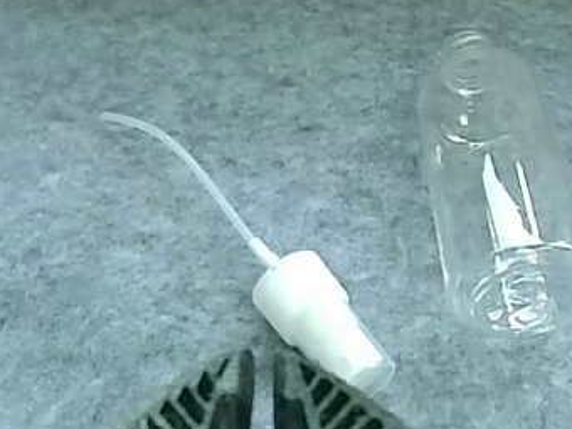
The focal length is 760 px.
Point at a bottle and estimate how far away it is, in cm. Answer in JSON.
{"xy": [522, 273], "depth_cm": 23.2}
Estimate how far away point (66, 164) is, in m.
0.27
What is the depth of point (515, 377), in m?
0.21
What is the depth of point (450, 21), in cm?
31.5
